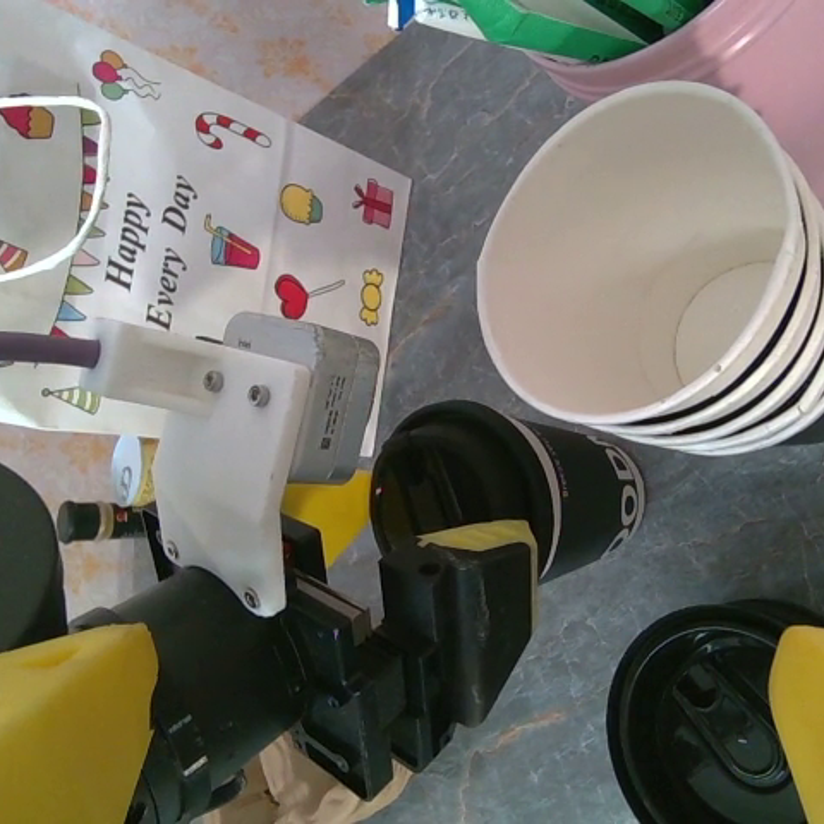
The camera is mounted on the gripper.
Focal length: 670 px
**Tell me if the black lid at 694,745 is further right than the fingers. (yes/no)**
Yes

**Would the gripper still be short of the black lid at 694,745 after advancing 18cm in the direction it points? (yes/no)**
No

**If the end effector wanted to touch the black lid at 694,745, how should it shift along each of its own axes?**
8.5cm right / 14.9cm down / 9.9cm forward

